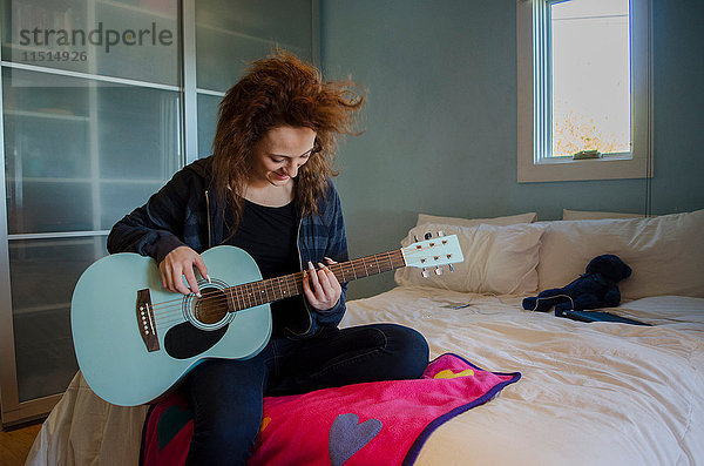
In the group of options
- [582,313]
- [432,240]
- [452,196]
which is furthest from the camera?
[452,196]

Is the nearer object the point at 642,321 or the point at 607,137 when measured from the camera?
the point at 642,321

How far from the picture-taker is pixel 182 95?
278 cm

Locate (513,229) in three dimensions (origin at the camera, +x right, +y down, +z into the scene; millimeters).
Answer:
(683, -15, 2256)

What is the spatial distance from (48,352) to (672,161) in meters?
2.79

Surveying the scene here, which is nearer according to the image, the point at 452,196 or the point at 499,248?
the point at 499,248

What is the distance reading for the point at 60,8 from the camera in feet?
7.70

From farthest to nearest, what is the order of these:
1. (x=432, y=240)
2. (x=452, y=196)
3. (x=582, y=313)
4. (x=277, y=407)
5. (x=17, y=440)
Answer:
(x=452, y=196)
(x=17, y=440)
(x=582, y=313)
(x=432, y=240)
(x=277, y=407)

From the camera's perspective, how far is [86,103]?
2447 mm

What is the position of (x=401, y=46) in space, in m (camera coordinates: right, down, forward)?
(0.28, -1.06, 3.03)

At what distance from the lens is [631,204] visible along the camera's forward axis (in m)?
2.24

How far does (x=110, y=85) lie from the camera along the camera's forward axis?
8.28 feet

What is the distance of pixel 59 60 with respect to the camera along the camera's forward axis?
2.36m

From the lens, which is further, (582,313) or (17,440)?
(17,440)

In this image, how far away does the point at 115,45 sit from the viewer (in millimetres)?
2531

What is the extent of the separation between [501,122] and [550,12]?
55cm

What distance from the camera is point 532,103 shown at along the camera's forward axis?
2496 millimetres

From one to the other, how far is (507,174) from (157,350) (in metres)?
1.98

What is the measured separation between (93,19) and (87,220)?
36.3 inches

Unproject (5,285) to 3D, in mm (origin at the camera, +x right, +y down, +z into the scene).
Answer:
(-1441, 220, 2217)

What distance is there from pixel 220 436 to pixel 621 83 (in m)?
2.25

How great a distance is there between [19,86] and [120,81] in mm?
430

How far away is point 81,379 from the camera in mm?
1405
